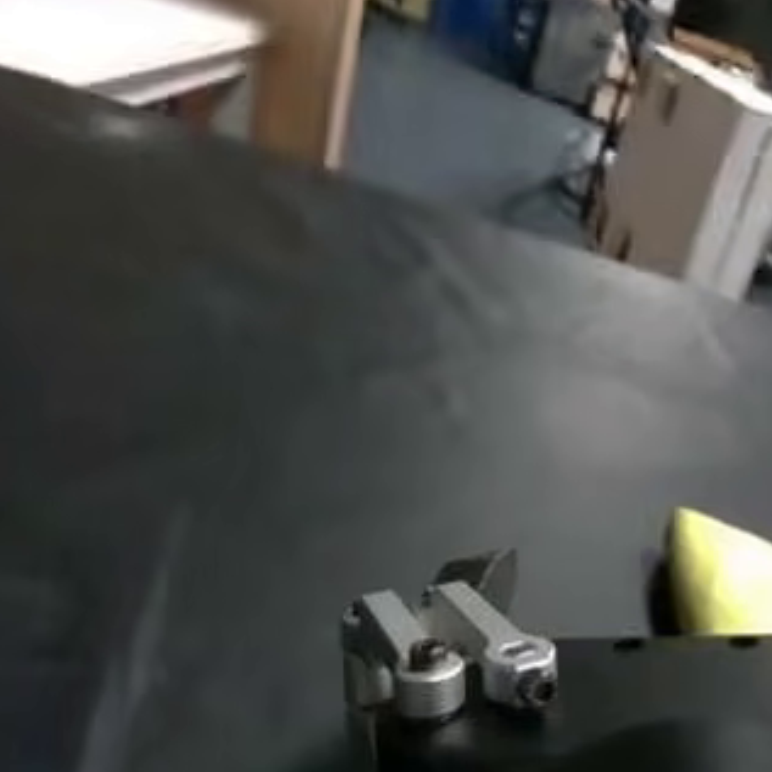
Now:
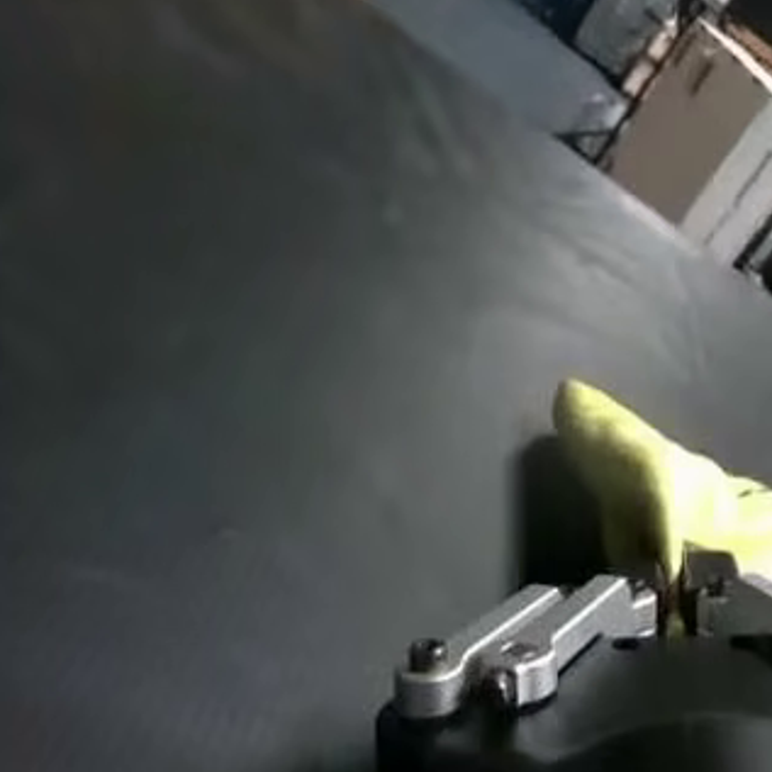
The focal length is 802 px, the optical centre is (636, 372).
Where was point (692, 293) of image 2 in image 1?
[733, 355]
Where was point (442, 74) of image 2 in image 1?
[444, 223]
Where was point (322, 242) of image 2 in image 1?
[407, 457]
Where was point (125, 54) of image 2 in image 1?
[191, 342]
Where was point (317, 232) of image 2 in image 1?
[400, 450]
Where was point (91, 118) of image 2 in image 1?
[188, 422]
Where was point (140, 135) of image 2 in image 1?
[230, 419]
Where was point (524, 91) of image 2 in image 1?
[501, 150]
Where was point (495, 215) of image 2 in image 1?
[537, 356]
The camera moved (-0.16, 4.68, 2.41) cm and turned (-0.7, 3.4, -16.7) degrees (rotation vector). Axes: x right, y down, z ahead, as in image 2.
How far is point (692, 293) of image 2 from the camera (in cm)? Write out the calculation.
In image 1: (733, 355)
Lens distortion: small
Corrected for the turn = (733, 355) rotated by (0.7, -3.4, 16.7) degrees = (688, 367)
Disparity in y = 367 - 293 = 74 px
Pixels from centre = 367 - 372 = -5 px
Depth = (focal length · move down - pixels from centre · move ahead) / disparity = (802 · 4.68 - (-5) · 2.41) / 74 = (3753.36 - (-12.05)) / 74 = 3765.41 / 74 = 50.9 cm
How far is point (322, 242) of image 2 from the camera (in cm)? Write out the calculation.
In image 1: (407, 457)
Lens distortion: small
Corrected for the turn = (407, 457) rotated by (0.7, -3.4, 16.7) degrees = (342, 371)
Disparity in y = 371 - 242 = 129 px
Pixels from centre = 371 - 372 = -1 px
Depth = (focal length · move down - pixels from centre · move ahead) / disparity = (802 · 4.68 - (-1) · 2.41) / 129 = (3753.36 - (-2.41)) / 129 = 3755.77 / 129 = 29.1 cm
